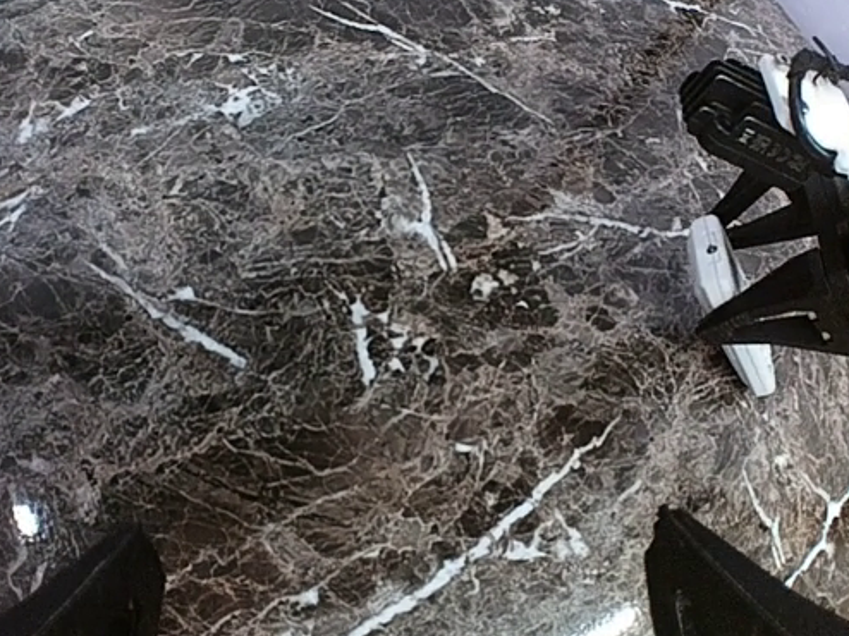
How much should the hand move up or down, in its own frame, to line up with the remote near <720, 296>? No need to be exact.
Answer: The gripper should go 3 centimeters down.
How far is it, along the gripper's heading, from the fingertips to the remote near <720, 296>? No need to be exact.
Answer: Close to 14 centimeters.
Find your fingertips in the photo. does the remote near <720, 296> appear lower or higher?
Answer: The remote near <720, 296> is higher in the photo.
